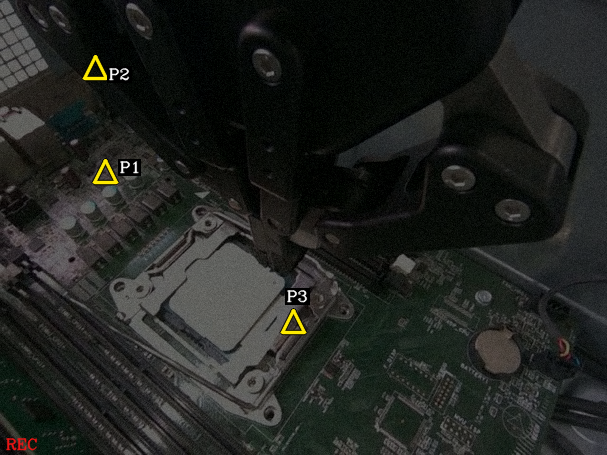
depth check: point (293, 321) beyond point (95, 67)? yes
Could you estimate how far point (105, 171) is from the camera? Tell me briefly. About 220 millimetres from the camera.
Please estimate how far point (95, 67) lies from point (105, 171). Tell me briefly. ~151 millimetres
